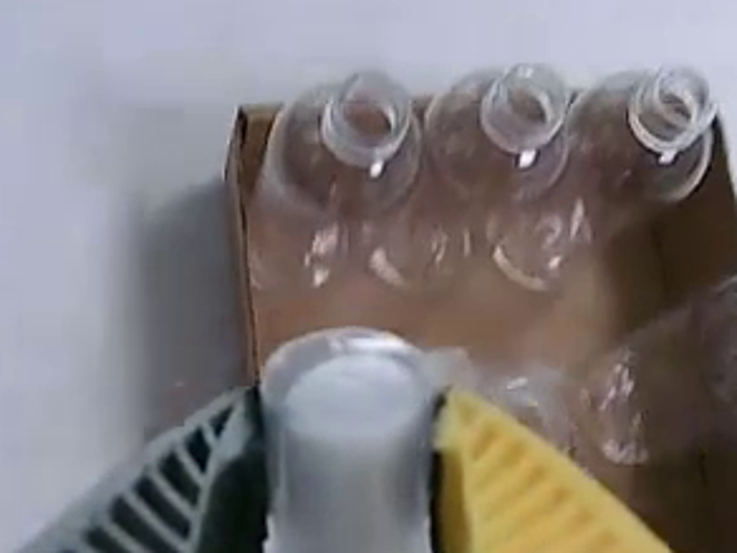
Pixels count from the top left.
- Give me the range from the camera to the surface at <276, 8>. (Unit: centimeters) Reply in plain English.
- In camera coordinates, the surface at <276, 8> has a depth of 41.0 centimeters.
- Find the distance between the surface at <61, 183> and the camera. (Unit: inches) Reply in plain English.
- From the lens, the surface at <61, 183> is about 14.7 inches away.
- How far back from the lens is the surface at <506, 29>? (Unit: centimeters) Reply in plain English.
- Seen from the camera, the surface at <506, 29> lies at a depth of 42.8 centimeters.
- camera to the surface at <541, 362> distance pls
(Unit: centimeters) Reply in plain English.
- Seen from the camera, the surface at <541, 362> lies at a depth of 38.8 centimeters.
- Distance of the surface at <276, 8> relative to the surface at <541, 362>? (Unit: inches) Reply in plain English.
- Taking depth into account, the surface at <541, 362> and the surface at <276, 8> are 6.2 inches apart.
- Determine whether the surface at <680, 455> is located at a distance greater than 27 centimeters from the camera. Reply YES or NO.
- YES
